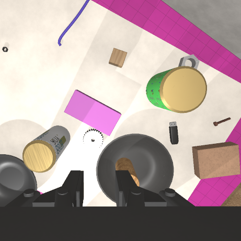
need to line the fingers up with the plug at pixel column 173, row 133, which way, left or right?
right

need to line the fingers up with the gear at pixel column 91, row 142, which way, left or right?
left

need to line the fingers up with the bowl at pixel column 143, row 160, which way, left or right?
right

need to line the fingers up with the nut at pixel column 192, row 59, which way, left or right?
right

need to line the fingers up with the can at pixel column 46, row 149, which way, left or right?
left

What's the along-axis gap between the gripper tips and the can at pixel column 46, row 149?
175 millimeters

